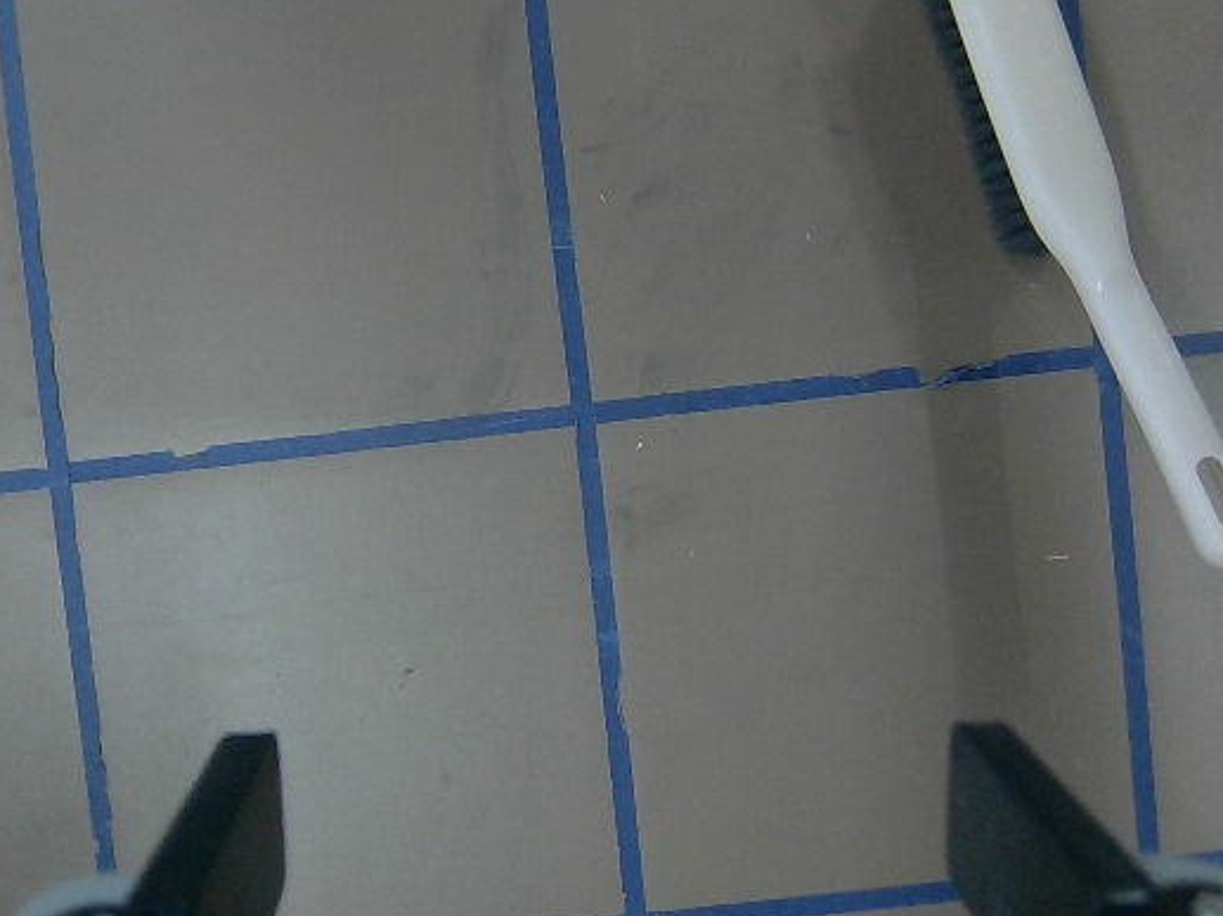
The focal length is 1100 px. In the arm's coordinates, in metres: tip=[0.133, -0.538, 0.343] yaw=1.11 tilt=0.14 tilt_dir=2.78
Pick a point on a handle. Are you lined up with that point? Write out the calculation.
Handle: at (1219, 512)
Spot straight below the gripper: (573, 513)
Offset right in the picture ≈ 0.241 m
Offset up in the picture ≈ 0.005 m
Picture right, in the arm's axes = (cos(yaw), sin(yaw)) = (cos(1.11), sin(1.11)) = (0.445, 0.896)
Picture up, in the arm's axes = (-sin(yaw), cos(yaw)) = (-0.896, 0.445)
Move = offset right × picture right + offset up × picture up = 0.241 × (0.445, 0.896) + 0.005 × (-0.896, 0.445) = (0.103, 0.218) m
Target = tip + move = (0.133, -0.538) + (0.103, 0.218) = (0.236, -0.320) m
Length of the move = √(0.103² + 0.218²) = 0.241 m
Lined up (within 0.02 m)? 0.241 ≥ 0.02, so no
